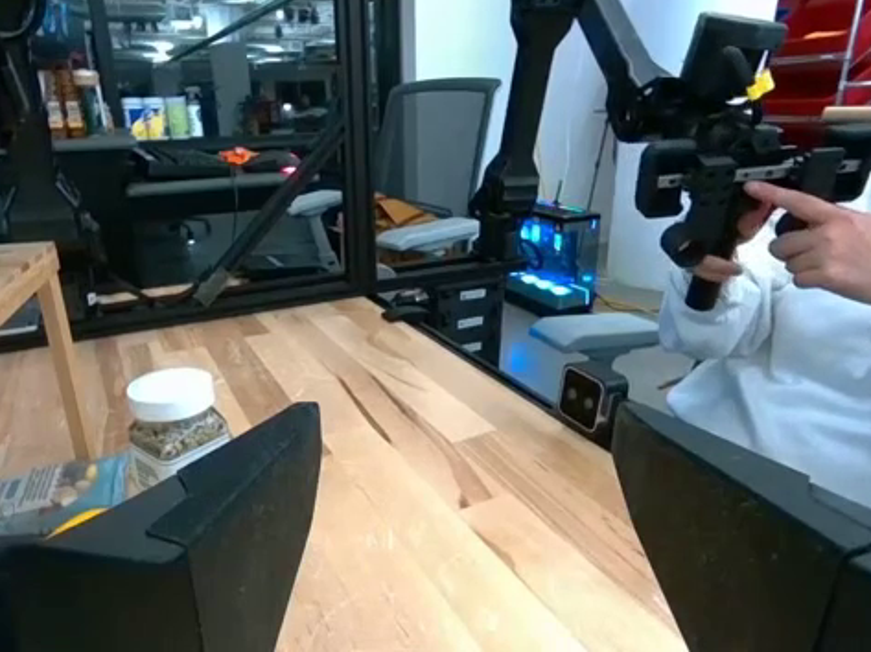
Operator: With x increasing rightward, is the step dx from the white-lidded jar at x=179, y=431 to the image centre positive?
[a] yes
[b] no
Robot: [a]
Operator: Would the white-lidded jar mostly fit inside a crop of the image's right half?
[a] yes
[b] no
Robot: [b]
